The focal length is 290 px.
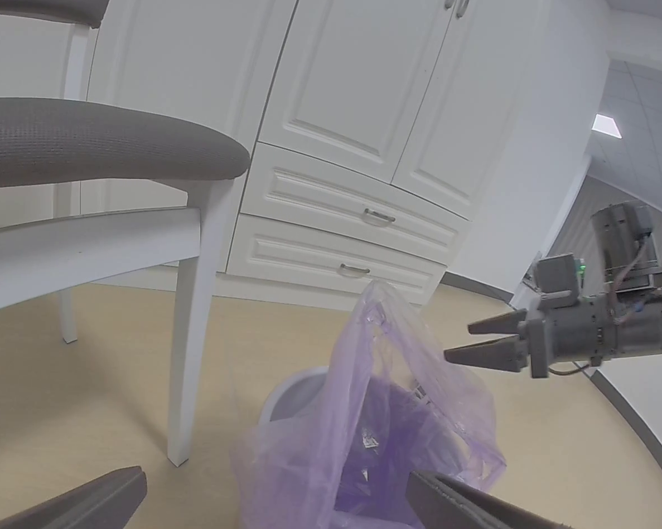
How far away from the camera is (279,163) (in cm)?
71.8

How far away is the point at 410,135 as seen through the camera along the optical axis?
0.831 m

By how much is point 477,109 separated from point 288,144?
627mm

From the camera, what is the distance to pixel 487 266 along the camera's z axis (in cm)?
210.4

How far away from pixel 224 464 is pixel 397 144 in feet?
2.888

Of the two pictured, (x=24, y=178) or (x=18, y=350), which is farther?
(x=18, y=350)

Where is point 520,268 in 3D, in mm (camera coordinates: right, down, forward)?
(1593, -27, 2297)

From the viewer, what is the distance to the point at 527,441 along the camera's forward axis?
0.728 meters

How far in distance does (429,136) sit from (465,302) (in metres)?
1.269

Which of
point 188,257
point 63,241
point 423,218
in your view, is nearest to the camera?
point 63,241

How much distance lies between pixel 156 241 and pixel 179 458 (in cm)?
34.7

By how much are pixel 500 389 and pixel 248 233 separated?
3.394 feet

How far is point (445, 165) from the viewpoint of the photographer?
91.6 centimetres

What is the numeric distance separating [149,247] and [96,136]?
0.091 metres

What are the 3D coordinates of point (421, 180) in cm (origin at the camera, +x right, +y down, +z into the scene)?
(28.0, -26.2, 90.6)

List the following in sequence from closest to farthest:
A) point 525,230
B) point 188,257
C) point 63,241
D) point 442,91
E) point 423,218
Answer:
1. point 63,241
2. point 188,257
3. point 442,91
4. point 423,218
5. point 525,230

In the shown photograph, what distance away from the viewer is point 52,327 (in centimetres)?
44.6

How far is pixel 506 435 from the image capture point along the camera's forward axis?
28.20 inches

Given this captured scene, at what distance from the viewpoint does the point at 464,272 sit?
203.4cm

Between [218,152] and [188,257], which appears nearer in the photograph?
[218,152]

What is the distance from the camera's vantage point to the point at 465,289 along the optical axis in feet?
6.951

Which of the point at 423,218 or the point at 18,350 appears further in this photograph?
the point at 423,218

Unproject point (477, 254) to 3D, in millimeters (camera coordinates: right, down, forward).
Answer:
(1025, -101, 1999)
